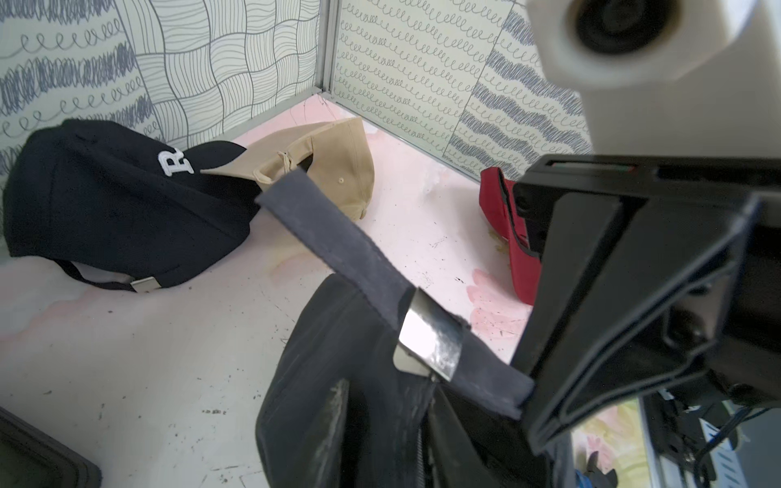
With y measured upward from the image's bottom edge, is the y of the metal buckle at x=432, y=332 less than the y of the beige cap at x=334, y=143? Yes.
If this photo were converted to a disparity image with closer points shown lighter, which would be lighter, the metal buckle or the beige cap at x=334, y=143? The metal buckle.
A list sorted from nearest to farthest from the camera puts the beige cap at x=334, y=143 before the metal buckle. Is that order wrong or correct? Wrong.
